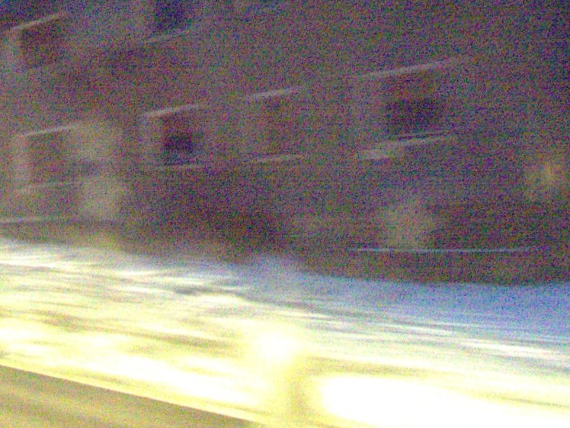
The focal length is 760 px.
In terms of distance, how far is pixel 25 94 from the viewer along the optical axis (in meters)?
19.0

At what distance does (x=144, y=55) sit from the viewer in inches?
665

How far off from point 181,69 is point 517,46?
6.88 m

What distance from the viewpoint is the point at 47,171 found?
62.5ft

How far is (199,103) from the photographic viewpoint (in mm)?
16132

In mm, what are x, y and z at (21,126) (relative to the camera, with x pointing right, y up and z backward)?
(-6924, 2244, -19213)

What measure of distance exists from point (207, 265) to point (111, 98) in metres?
5.66

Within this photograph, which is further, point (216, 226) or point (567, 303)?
point (216, 226)

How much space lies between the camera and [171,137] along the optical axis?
16879 millimetres

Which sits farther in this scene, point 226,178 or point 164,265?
point 226,178

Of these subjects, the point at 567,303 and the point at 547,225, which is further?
the point at 547,225

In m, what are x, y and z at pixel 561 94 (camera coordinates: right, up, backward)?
(4.18, 1.81, -12.65)

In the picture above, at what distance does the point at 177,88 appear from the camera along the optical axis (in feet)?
53.9

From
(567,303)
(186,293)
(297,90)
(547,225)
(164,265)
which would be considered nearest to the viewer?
(567,303)

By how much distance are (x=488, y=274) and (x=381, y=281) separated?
160 cm

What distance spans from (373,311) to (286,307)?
1.09 metres

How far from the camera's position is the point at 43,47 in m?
18.8

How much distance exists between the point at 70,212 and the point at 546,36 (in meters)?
10.1

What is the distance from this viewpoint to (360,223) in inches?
567

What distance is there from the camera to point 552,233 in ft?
40.9

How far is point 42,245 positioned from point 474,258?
9.08m

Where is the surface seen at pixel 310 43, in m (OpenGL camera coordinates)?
(0.45, 3.16, -14.71)

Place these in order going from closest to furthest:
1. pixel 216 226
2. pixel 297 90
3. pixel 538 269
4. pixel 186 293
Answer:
1. pixel 186 293
2. pixel 538 269
3. pixel 297 90
4. pixel 216 226
